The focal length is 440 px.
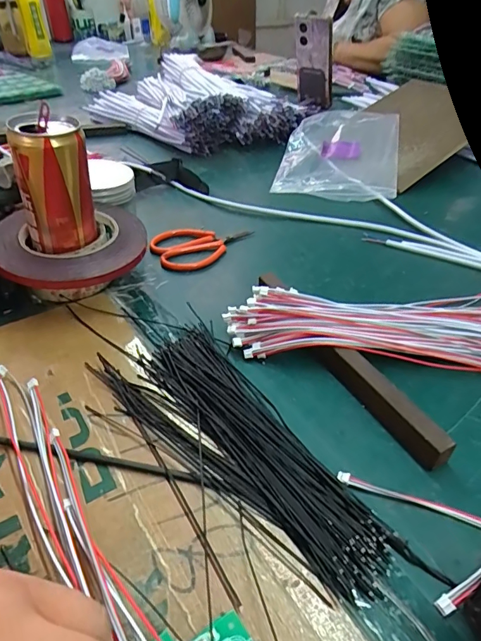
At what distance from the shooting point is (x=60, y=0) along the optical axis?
1.568m

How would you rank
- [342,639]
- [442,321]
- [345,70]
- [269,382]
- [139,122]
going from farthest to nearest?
[345,70]
[139,122]
[442,321]
[269,382]
[342,639]

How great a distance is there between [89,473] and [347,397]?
0.183 m

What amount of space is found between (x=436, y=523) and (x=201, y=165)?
1.973ft

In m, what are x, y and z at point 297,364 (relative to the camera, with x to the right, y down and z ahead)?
(0.045, 0.035, 0.352)

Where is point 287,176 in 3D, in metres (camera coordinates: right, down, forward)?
(0.069, -0.211, 0.648)

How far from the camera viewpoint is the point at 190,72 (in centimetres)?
85.3

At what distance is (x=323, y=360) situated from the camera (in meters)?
0.345

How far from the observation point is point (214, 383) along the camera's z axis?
32.0 cm

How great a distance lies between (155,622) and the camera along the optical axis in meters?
0.212

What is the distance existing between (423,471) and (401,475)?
15 mm

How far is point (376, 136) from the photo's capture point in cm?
70.9

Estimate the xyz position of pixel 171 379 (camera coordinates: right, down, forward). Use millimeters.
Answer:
(-52, 44, 332)

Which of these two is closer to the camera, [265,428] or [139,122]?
[265,428]

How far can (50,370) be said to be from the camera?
1.122 ft

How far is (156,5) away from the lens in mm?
1450

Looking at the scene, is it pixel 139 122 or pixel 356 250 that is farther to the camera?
pixel 139 122

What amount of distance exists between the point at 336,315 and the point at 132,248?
0.185 meters

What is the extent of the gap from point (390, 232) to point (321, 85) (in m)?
0.535

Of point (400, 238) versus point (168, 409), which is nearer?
point (168, 409)

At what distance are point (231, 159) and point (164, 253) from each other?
32.8 centimetres

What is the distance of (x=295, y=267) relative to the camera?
0.479m

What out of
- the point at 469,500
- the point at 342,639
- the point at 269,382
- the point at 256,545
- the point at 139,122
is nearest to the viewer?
the point at 342,639
